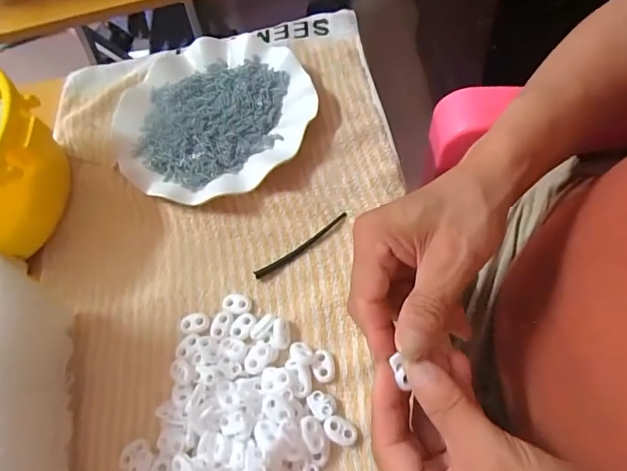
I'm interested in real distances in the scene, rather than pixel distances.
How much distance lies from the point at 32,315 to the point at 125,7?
0.420 meters

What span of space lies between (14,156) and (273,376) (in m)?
0.245

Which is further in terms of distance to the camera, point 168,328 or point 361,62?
point 361,62

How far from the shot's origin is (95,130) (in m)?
0.446

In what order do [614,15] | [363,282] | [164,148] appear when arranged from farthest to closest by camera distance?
[164,148] → [614,15] → [363,282]

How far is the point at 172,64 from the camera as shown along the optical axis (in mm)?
442

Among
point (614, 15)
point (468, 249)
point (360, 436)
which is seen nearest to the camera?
point (468, 249)

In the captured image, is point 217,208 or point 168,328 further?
point 217,208

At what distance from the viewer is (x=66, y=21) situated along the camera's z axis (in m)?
0.562

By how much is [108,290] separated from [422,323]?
0.258 meters

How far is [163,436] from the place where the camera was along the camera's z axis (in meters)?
0.298

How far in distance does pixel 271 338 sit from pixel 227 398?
5.0 centimetres

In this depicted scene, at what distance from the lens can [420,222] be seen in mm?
247

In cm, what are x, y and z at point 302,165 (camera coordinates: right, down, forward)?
(-0.9, -6.0, 38.7)

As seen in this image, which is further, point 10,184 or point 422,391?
point 10,184

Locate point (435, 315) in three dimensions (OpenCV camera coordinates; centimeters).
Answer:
(6.6, 4.3, 24.5)

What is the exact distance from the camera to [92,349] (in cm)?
36.5

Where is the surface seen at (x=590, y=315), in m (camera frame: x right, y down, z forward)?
(0.150, 0.043, 0.243)

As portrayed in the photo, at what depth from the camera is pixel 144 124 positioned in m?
0.420

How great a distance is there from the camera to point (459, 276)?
238 mm

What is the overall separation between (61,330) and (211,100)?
23.3 cm

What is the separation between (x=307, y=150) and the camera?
0.392 metres
